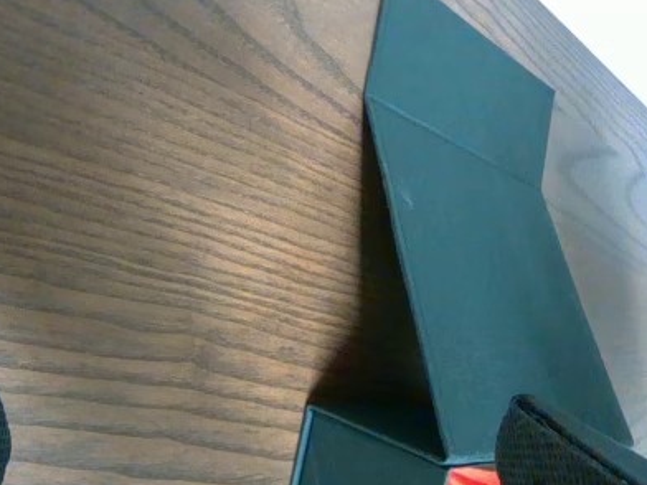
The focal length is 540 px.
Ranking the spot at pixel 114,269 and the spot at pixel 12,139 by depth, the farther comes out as the spot at pixel 114,269.
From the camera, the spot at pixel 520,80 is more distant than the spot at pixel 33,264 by twenty-two centimetres.
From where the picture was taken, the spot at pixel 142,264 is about twenty-one centimetres away.
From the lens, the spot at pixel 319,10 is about twenty-six centimetres away.
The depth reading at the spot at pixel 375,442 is twenty-five centimetres.
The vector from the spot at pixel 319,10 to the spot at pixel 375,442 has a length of twenty-one centimetres.
